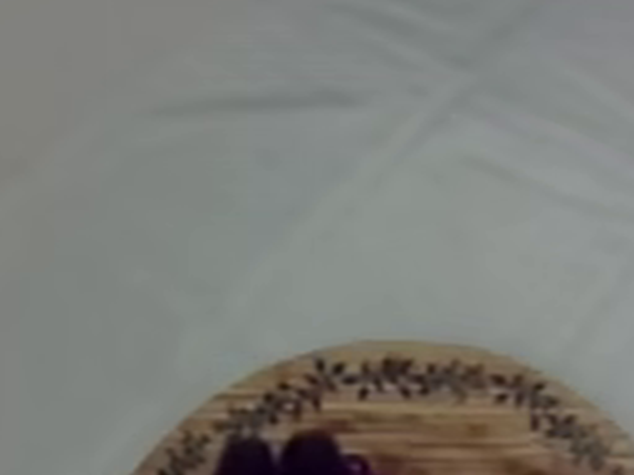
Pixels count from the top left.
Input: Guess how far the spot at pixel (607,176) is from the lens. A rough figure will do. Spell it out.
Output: Sixty-one centimetres.
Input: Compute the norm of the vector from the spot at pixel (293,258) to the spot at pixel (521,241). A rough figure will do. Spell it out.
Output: Fourteen centimetres.
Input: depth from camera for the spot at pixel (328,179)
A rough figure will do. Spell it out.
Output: Sixty-four centimetres.
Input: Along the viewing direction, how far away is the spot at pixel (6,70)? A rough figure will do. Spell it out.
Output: Sixty-two centimetres.
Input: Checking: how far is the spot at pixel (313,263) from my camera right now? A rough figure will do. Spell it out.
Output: Sixty centimetres.
